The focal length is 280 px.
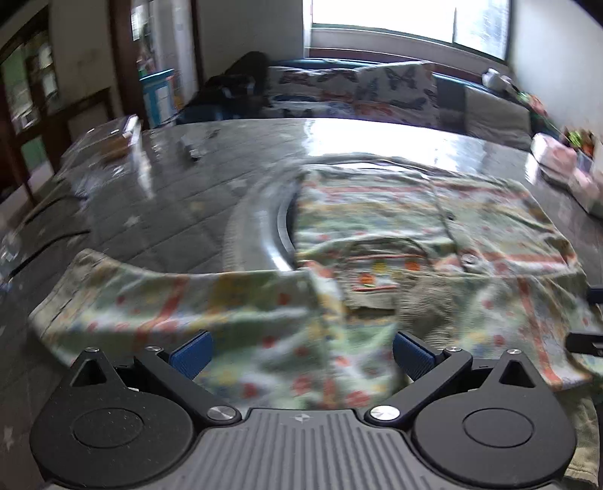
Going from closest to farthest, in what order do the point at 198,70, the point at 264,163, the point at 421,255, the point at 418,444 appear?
the point at 418,444 < the point at 421,255 < the point at 264,163 < the point at 198,70

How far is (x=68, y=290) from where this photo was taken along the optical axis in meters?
0.188

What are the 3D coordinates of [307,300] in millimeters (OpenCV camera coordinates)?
(3, 23, 183)

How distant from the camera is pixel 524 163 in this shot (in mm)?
428

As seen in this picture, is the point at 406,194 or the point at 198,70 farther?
the point at 198,70

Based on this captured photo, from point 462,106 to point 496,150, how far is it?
1.616 metres

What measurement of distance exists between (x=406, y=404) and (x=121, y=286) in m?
0.221

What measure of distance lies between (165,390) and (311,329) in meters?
0.110

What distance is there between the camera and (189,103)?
1.219 meters

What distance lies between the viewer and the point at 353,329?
0.569 feet

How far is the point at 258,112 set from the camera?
153.8 centimetres

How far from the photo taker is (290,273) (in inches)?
7.62

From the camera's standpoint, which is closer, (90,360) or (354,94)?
(90,360)

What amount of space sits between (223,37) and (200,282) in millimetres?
2167

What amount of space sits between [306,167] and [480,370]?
306 mm

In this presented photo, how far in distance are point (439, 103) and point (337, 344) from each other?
2.090 m

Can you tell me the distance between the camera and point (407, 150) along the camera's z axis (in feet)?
1.309

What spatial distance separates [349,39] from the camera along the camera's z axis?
74.06 inches

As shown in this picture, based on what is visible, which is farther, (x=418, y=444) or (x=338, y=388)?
(x=338, y=388)

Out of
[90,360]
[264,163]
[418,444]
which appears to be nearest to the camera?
[418,444]

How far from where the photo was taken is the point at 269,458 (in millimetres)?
44

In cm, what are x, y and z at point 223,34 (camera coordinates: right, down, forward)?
(-58.1, -167.7, 146.0)

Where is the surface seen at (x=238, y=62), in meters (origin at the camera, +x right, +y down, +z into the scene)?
(-0.432, -1.352, 1.477)
